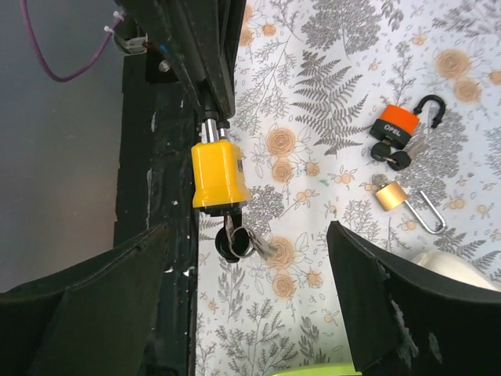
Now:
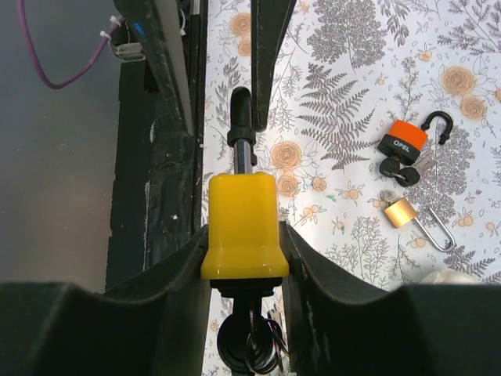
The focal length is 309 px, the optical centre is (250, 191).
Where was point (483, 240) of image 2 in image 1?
[474, 222]
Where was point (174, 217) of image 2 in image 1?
[175, 203]
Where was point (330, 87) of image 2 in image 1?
[324, 74]
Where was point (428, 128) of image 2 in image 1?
[420, 112]
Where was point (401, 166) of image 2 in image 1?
[393, 150]
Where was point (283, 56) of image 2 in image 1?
[278, 44]
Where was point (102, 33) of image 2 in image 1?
[106, 28]
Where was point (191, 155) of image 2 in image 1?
[190, 143]
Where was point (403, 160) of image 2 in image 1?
[395, 144]
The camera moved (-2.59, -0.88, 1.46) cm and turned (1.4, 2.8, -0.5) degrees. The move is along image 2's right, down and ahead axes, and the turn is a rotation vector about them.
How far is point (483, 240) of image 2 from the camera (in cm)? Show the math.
In image 1: (474, 222)
Lens distortion: small
Without the rotation = (474, 222) rotated by (-1.4, -2.8, 0.5) degrees = (452, 230)
Disparity in x = 452 - 483 = -31 px
Pixels from centre = 452 - 250 = 202 px
Depth = (focal length * move right - pixels from centre * move ahead) / disparity = (309 * (-2.59) - 202 * 1.46) / (-31) = (-800.31 - 294.92) / (-31) = -1095.23 / (-31) = 35.3 cm
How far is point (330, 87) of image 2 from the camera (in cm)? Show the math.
In image 1: (324, 74)
Lens distortion: small
Without the rotation = (324, 74) rotated by (-1.4, -2.8, 0.5) degrees = (309, 84)
Disparity in x = 309 - 330 = -21 px
Pixels from centre = 309 - 250 = 59 px
Depth = (focal length * move right - pixels from centre * move ahead) / disparity = (309 * (-2.59) - 59 * 1.46) / (-21) = (-800.31 - 86.14) / (-21) = -886.45 / (-21) = 42.2 cm
